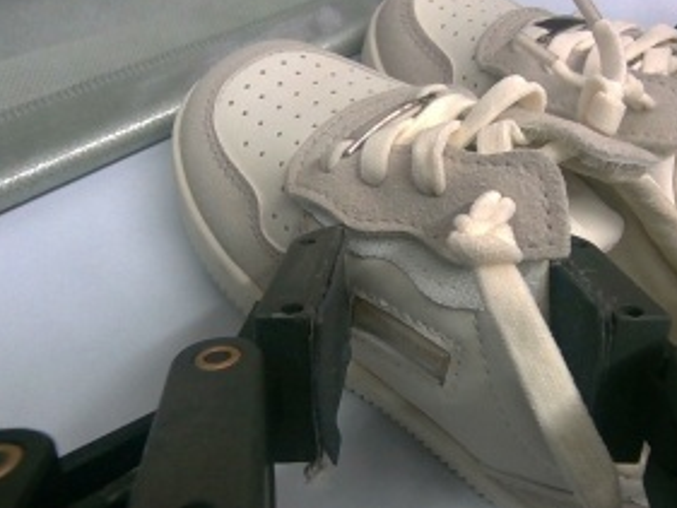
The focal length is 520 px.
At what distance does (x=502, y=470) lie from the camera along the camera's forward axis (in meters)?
0.087

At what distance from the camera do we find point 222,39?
0.187 m

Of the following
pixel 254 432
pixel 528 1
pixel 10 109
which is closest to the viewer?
pixel 254 432

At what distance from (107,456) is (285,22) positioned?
0.171 metres

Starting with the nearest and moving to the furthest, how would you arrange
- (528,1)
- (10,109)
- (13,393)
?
(13,393) < (10,109) < (528,1)

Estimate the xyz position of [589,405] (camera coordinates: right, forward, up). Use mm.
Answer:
(36, 71, -22)

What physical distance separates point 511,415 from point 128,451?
0.055 meters

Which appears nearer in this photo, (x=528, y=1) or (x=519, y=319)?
(x=519, y=319)

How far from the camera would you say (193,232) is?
0.424 ft

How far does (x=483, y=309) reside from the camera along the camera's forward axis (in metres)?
0.078

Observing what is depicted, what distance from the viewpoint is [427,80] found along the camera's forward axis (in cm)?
16.0

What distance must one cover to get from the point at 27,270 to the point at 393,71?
0.392 feet

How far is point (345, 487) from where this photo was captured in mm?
127

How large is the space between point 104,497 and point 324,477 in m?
0.073

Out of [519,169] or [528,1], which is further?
[528,1]

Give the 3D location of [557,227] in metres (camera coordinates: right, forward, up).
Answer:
(0.035, 0.080, 0.004)

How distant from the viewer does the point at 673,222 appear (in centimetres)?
9.4

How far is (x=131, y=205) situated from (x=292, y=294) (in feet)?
0.312

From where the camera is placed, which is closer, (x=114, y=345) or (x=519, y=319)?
(x=519, y=319)

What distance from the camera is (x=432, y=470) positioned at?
13.1cm

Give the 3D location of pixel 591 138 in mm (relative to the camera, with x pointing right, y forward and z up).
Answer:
(45, 89, 21)

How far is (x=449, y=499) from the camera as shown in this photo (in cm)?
12.8

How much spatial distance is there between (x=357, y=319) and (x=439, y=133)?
3.6 cm
